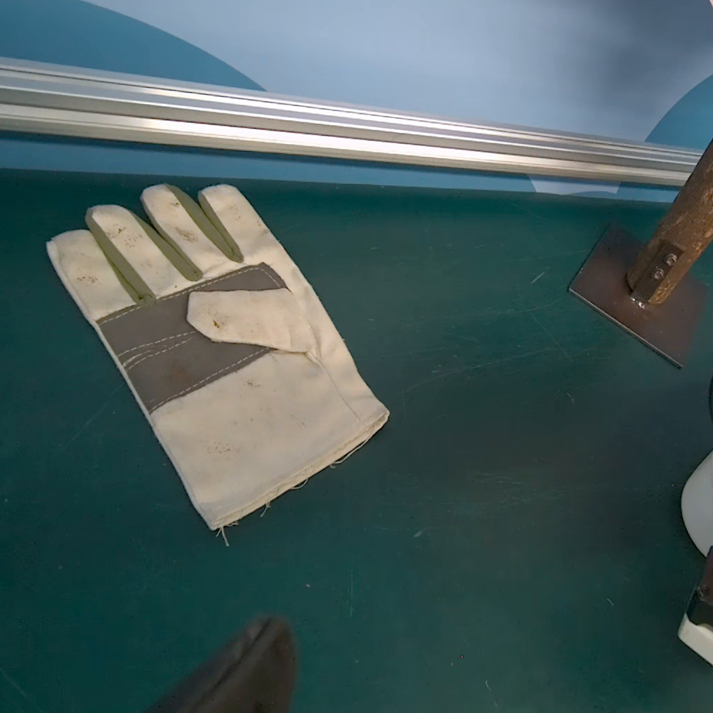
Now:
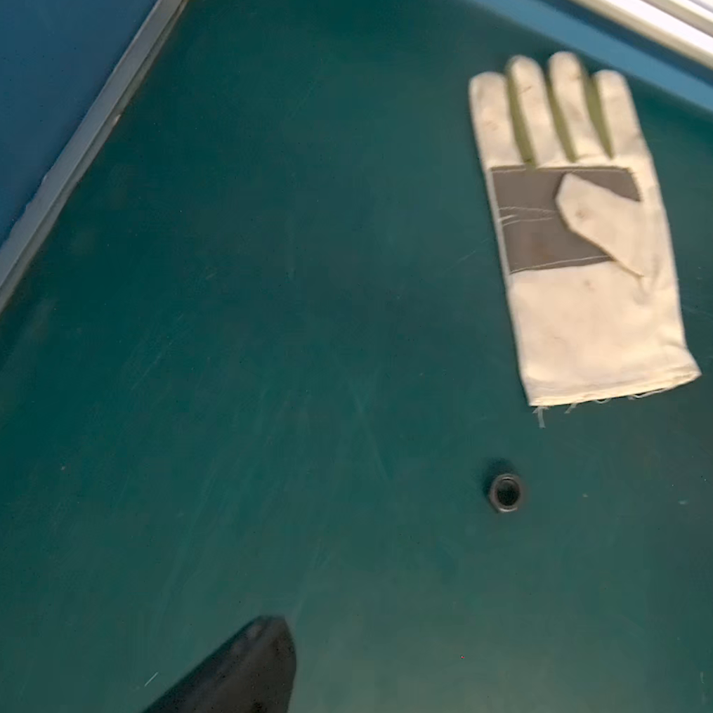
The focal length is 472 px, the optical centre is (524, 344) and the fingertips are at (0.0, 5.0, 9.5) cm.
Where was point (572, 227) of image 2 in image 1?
[215, 339]
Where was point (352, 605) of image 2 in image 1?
out of view
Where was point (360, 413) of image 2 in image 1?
out of view
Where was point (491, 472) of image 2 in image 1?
[186, 621]
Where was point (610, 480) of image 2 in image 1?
[332, 555]
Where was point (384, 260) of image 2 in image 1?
out of view
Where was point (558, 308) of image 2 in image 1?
[220, 421]
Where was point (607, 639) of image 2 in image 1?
[376, 711]
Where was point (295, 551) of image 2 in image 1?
out of view
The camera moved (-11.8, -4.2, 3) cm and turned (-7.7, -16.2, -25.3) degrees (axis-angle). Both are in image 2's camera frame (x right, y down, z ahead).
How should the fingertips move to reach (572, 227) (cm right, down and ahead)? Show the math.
Same point in image 1: (215, 339)
Lens distortion: small
Without the rotation = (215, 339) rotated by (7.7, 16.2, 25.3) degrees = (411, 189)
Parallax in x = 411 - 572 = -161 px
Pixels from centre = 411 - 524 = -113 px
Depth = (focal length * move right - pixels from centre * move ahead) / parallax = (472 * (-11.8) - (-113) * 3) / (-161) = (-5569.6 - (-339)) / (-161) = -5230.6 / (-161) = 32.5 cm
Right of the camera: about 3.3 cm
Down from the camera: about -7.5 cm
From the fingertips = (right, down, depth) - fingertips = (3.3, -7.5, 32.5) - (0.0, 5.0, 9.5) = (3.3, -12.5, 23.0) cm
Is that point where the fingertips would close? no
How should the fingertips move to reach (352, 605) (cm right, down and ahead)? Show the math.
Same point in image 1: out of view, so can't triangulate
Depth: about 23.8 cm
Right of the camera: about -8.7 cm
Down from the camera: about 12.3 cm
From the fingertips = (right, down, depth) - fingertips = (-8.7, 12.3, 23.8) - (0.0, 5.0, 9.5) = (-8.7, 7.3, 14.3) cm
Is that point where the fingertips would close? no
